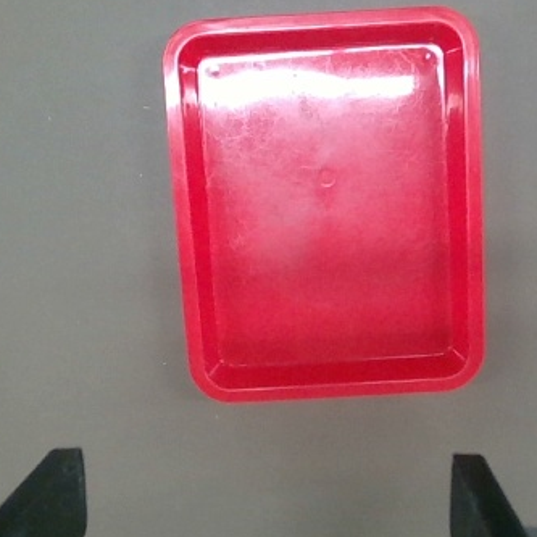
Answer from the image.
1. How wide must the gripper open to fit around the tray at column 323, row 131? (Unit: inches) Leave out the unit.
10.4
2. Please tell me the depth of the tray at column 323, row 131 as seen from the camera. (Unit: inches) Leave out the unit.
21.9
